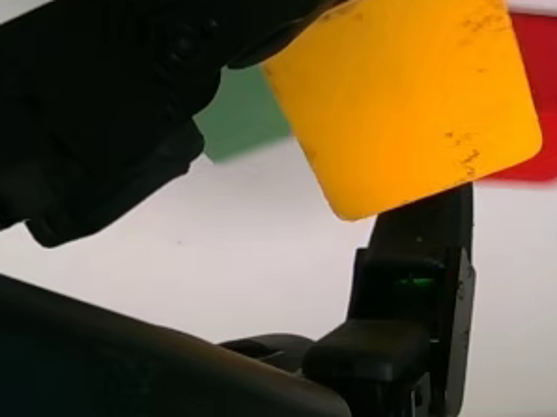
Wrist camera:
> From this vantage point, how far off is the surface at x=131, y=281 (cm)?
43.5
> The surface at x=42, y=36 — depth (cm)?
8.2
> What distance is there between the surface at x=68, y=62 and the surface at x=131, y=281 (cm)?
36.2
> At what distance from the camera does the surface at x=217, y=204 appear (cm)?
37.5
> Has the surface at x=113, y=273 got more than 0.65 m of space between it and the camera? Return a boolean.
false
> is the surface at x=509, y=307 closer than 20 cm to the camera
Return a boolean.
false
